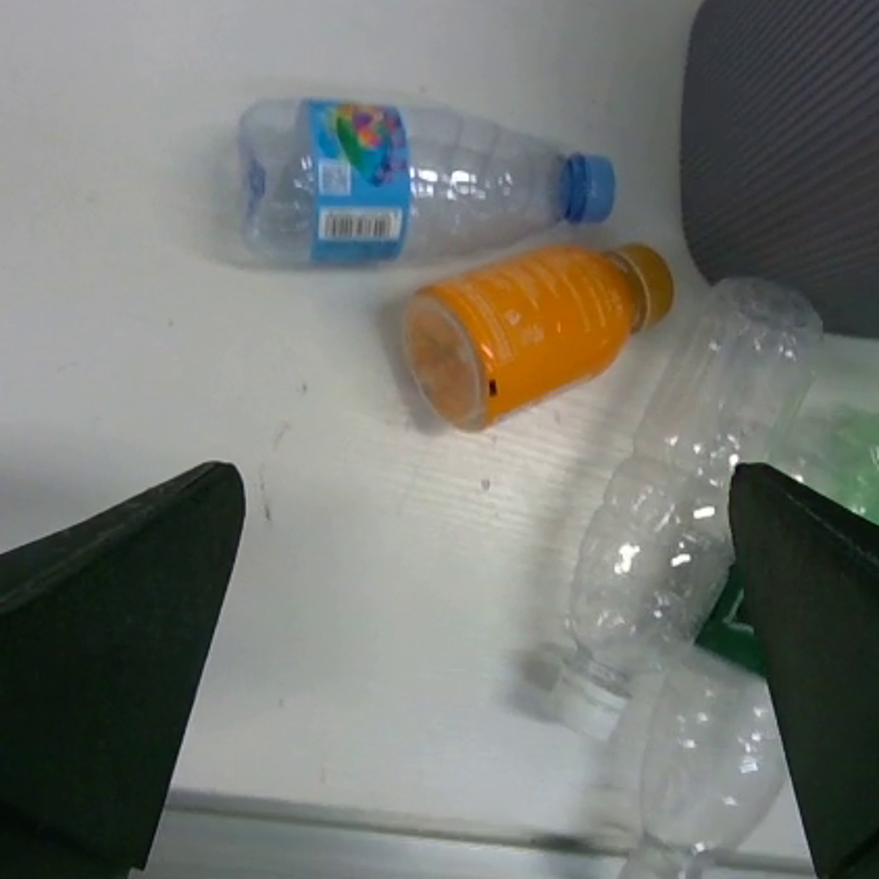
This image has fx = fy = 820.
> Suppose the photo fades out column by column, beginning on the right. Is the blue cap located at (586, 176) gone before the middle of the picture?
yes
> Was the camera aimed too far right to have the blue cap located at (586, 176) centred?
no
